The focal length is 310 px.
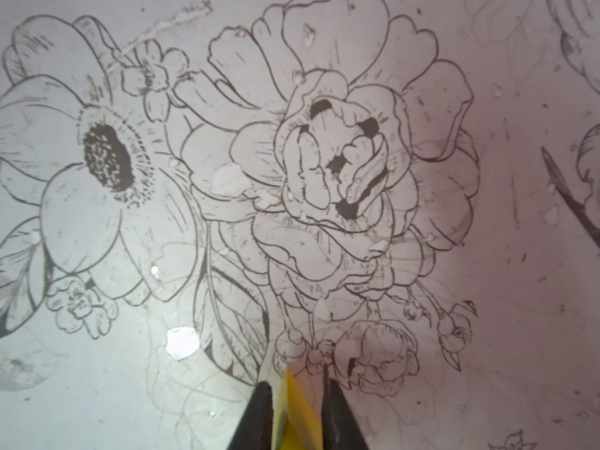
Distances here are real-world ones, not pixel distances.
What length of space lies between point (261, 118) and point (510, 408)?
0.14 m

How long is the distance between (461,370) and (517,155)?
78mm

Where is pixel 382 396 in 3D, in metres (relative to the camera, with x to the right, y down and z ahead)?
(0.031, 0.060, 0.117)

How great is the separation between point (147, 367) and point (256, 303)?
0.148ft

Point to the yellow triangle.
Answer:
(295, 434)

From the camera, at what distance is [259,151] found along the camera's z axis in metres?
0.11

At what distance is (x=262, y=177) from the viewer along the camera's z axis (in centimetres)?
11.0

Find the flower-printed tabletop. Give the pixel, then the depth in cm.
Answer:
[55,406], 11.0 cm

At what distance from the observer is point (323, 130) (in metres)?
0.11

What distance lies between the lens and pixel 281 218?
111 millimetres

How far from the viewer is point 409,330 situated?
0.381ft

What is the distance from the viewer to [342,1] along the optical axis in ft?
0.36

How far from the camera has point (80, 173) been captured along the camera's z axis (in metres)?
0.11

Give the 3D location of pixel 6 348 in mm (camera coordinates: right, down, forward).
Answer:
(-105, 41, 108)

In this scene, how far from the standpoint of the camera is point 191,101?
4.23 inches

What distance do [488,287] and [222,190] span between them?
105mm
